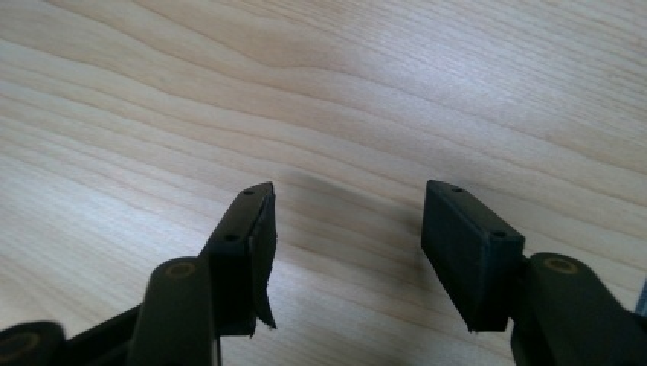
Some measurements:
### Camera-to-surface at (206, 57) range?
12.1 centimetres

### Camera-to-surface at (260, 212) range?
7.7 centimetres

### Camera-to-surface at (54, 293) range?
12.3 centimetres

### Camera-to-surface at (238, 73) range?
12.0 centimetres

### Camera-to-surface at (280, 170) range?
11.7 centimetres

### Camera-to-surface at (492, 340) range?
10.8 centimetres

